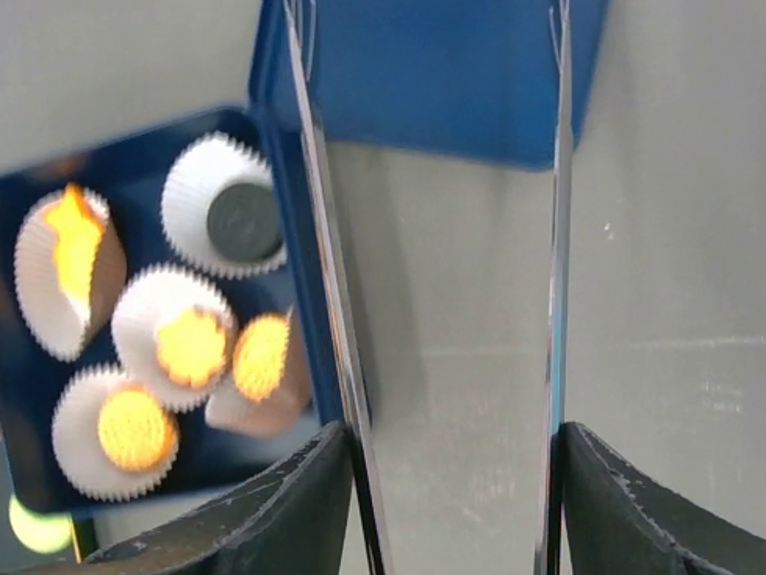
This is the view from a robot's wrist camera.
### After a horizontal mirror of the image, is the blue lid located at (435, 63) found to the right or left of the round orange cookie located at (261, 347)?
Left

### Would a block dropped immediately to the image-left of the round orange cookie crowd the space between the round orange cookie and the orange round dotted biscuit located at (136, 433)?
Yes

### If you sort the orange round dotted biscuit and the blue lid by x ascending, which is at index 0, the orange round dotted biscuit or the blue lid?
The orange round dotted biscuit

